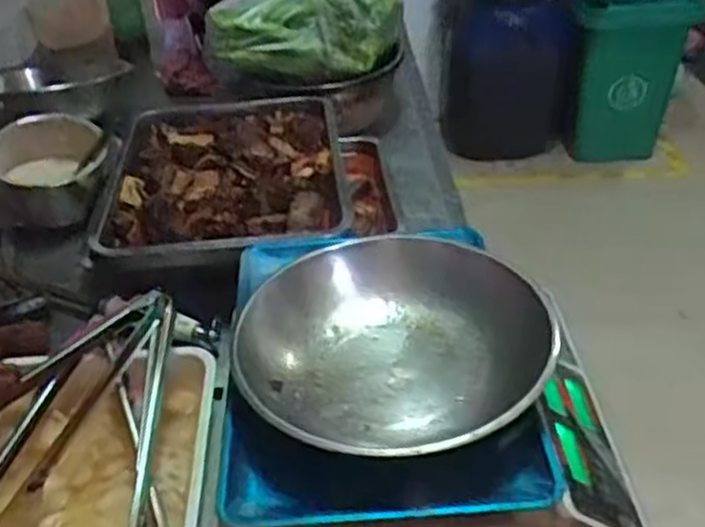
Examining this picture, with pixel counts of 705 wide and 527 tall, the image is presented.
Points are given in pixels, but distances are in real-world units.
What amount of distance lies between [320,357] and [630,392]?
72.67 inches

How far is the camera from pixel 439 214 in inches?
38.81

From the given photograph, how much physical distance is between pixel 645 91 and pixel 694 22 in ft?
0.867

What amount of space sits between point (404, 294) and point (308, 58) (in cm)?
51.4

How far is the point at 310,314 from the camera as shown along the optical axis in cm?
66.7

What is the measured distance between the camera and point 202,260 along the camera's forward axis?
2.700 feet

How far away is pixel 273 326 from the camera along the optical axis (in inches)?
23.73

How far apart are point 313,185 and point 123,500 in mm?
421

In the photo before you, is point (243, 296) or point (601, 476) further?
point (243, 296)

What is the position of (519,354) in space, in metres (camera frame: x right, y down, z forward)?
(0.132, 0.073, 0.614)

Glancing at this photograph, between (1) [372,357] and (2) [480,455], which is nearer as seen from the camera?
(2) [480,455]

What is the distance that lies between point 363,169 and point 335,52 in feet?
0.601

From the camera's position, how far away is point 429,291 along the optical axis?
677mm

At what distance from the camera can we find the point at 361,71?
1117 mm

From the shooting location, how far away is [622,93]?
8.389 feet

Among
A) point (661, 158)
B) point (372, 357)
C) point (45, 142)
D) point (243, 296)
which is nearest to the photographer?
point (372, 357)

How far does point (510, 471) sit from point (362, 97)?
720mm

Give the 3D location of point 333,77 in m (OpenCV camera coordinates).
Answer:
(-0.028, -0.269, 1.110)

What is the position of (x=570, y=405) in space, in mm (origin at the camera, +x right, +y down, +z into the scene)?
(185, 121, 659)

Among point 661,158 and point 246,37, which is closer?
point 246,37

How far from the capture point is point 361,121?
3.904ft

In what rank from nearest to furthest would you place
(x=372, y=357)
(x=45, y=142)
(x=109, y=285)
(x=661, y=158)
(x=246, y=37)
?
(x=372, y=357), (x=109, y=285), (x=45, y=142), (x=246, y=37), (x=661, y=158)

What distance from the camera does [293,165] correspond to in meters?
0.899
